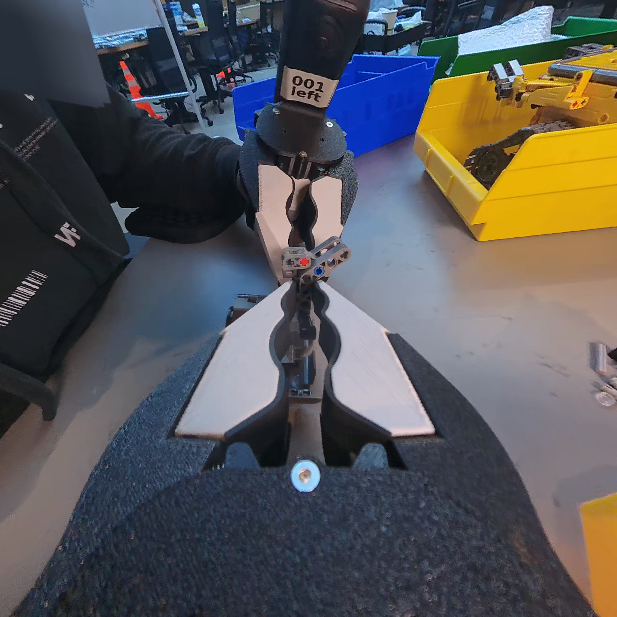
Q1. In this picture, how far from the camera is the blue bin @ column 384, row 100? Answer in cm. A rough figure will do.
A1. ~41 cm

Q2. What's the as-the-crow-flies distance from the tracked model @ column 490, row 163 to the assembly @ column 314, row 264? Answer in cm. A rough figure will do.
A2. ~31 cm

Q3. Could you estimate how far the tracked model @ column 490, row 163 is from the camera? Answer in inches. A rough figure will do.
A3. ~12 in

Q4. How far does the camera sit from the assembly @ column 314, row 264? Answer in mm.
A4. ~141 mm

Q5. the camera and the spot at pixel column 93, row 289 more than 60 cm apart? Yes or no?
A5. No

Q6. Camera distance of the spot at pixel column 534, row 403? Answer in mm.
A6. ~167 mm

